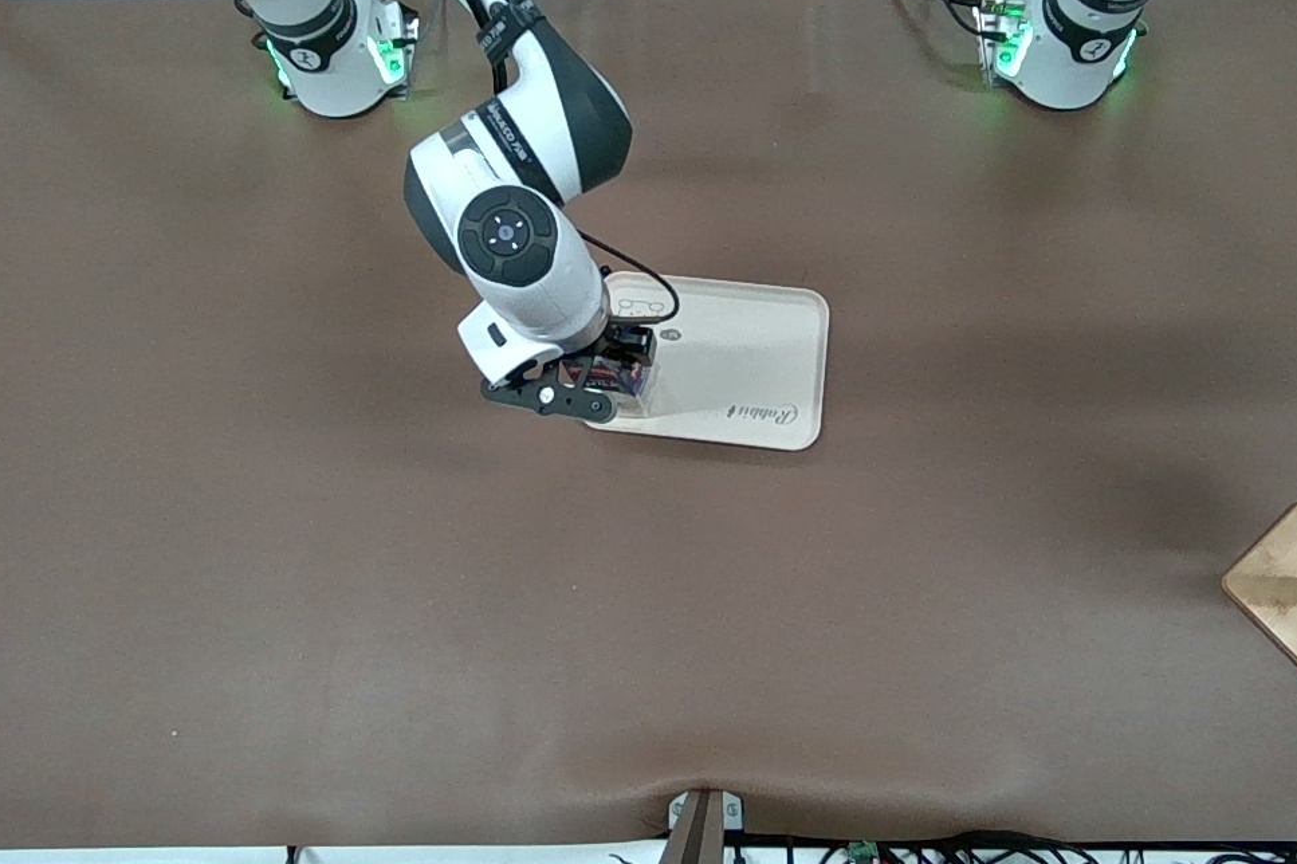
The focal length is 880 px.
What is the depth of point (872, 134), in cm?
125.8
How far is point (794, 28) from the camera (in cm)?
131.2
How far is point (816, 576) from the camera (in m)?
1.039
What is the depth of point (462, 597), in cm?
104.4
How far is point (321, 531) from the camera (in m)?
1.074
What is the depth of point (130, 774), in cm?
97.8
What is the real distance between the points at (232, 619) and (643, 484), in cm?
50.5
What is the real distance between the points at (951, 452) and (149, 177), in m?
1.165
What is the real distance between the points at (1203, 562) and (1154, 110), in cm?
64.0
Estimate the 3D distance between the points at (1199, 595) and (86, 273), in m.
1.481
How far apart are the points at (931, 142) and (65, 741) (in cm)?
130.4
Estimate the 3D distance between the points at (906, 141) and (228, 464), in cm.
100.0
